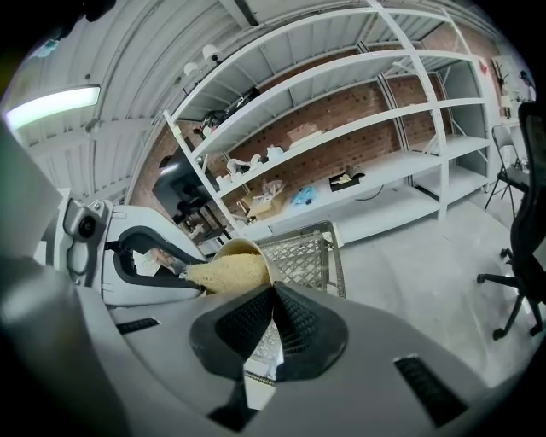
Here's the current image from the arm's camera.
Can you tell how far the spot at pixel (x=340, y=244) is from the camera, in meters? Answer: Somewhere near 0.976 m.
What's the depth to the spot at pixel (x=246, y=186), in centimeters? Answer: Its depth is about 156.7 cm.
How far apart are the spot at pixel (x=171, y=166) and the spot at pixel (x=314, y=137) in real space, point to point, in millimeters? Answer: Approximately 1468 mm.
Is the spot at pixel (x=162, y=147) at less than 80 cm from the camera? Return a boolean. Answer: False
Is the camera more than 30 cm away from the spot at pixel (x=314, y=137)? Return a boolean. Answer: True
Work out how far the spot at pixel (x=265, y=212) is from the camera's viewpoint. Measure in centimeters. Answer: About 106.2 cm from the camera.
